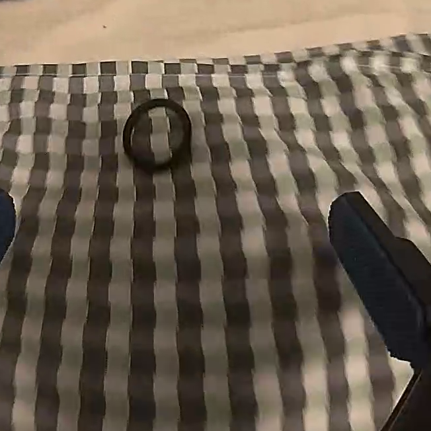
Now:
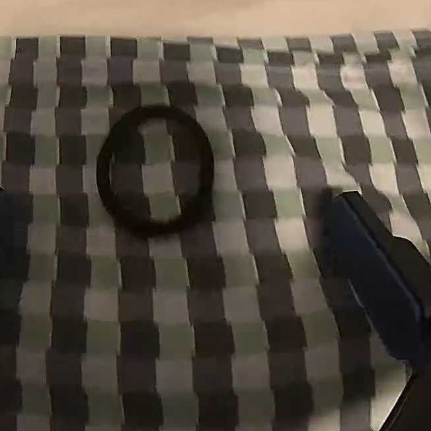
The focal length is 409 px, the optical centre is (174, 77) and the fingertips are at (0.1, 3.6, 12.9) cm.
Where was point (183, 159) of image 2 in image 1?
[175, 130]
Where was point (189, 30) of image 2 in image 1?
[181, 55]
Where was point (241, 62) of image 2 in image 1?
[213, 72]
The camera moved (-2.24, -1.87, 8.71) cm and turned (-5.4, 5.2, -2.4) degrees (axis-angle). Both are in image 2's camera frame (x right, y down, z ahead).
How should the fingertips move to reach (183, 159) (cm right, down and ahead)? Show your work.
Match in image 1: (175, 130)
Lens distortion: small
With the camera's turn undone = (175, 130) rotated by (5.4, -5.2, 2.4) degrees = (136, 91)
Disparity in y = 91 − 159 = -68 px
Pixels from centre = 91 − 77 = 14 px
Depth = (focal length × move down − pixels from centre × move ahead) / disparity = (409 × (-1.87) − 14 × 8.71) / (-68) = (-764.83 − 121.94) / (-68) = -886.77 / (-68) = 13.0 cm
Right of the camera = (x − centre x) × depth / focal length = (183 − 174) × 13.0 / 409 = 0.3 cm
Down from the camera = (y − centre y) × depth / focal length = (159 − 77) × 13.0 / 409 = 2.6 cm
From the fingertips = (right, down, depth) − fingertips = (0.3, 2.6, 13.0) − (0.1, 3.6, 12.9) = (0.2, -1.0, 0.1) cm
Between the fingers? yes
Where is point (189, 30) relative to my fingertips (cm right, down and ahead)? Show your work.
Match in image 1: (181, 55)
Lens distortion: small
With the camera's turn undone = (181, 55) rotated by (5.4, -5.2, 2.4) degrees = (145, 15)
Disparity in x = 145 − 189 = -44 px
Pixels from centre = 145 − 174 = -29 px
Depth = (focal length × move right − pixels from centre × move ahead) / disparity = (409 × (-2.24) − (-29) × 8.71) / (-44) = (-916.16 − (-252.59)) / (-44) = -663.57 / (-44) = 15.1 cm
Right of the camera = (x − centre x) × depth / focal length = (189 − 174) × 15.1 / 409 = 0.6 cm
Down from the camera = (y − centre y) × depth / focal length = (30 − 77) × 15.1 / 409 = -1.7 cm
From the fingertips = (right, down, depth) − fingertips = (0.6, -1.7, 15.1) − (0.1, 3.6, 12.9) = (0.5, -5.3, 2.2) cm
Between the fingers? no
